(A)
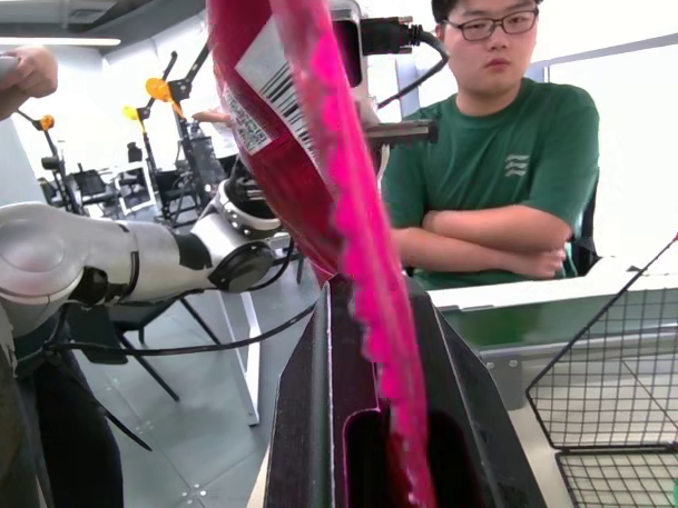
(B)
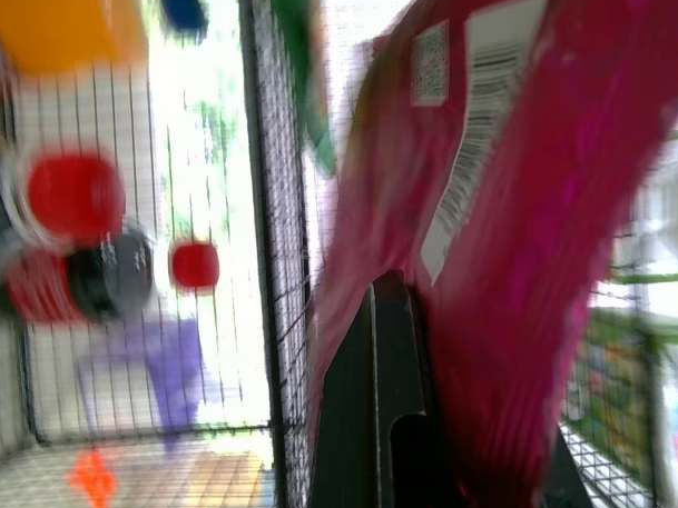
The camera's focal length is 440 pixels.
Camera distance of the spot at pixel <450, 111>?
8.6 cm

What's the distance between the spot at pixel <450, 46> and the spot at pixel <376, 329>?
5.8 cm

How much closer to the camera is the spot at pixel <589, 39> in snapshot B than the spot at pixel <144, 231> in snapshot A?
30.1 cm

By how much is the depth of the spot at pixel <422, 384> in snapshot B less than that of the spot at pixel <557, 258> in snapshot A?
77.4 cm

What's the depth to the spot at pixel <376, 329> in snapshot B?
7.3 cm

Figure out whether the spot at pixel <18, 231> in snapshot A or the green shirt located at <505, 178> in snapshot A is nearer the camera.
the spot at pixel <18, 231> in snapshot A

